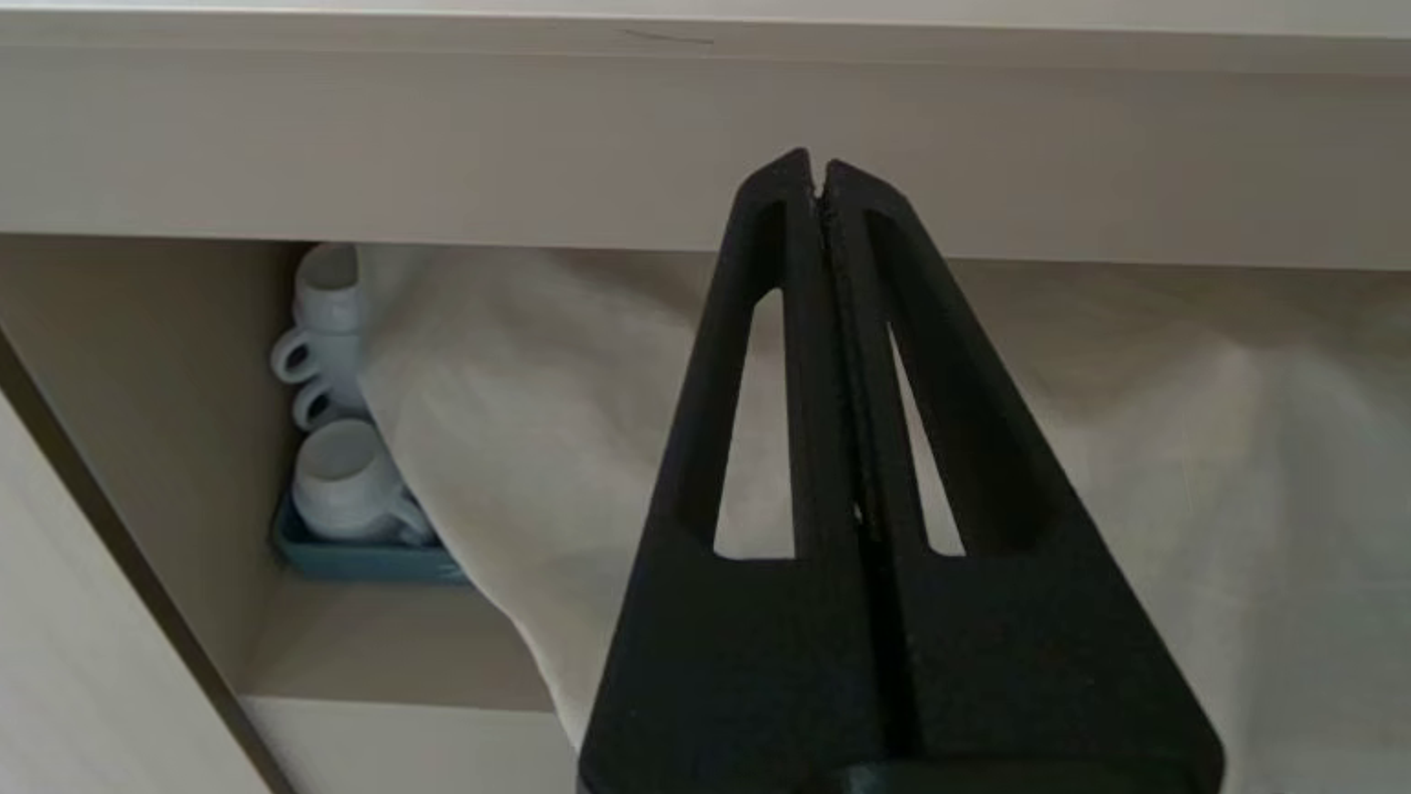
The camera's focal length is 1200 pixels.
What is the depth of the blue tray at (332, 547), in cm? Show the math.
Real span: about 10.8 cm
Opposite edges: (273, 526), (433, 583)
Span in pixels = sqrt((433 - 273)^2 + (583 - 526)^2) = 170 px
Depth = focal length * real span / span in pixels = 1200 * 10.8 / 170 = 76.2 cm
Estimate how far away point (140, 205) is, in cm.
44.2
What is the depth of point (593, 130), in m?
0.399
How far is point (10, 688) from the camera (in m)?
0.699
